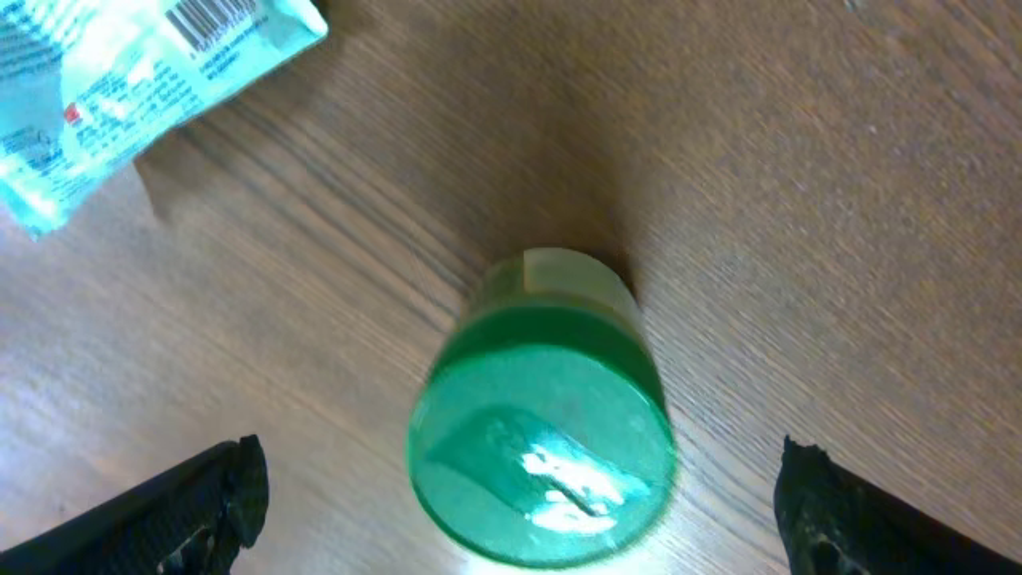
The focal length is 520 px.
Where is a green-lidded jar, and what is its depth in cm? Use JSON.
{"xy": [540, 441], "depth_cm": 12.0}
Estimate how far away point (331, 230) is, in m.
0.20
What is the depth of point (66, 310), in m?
0.23
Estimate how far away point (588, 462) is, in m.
0.12
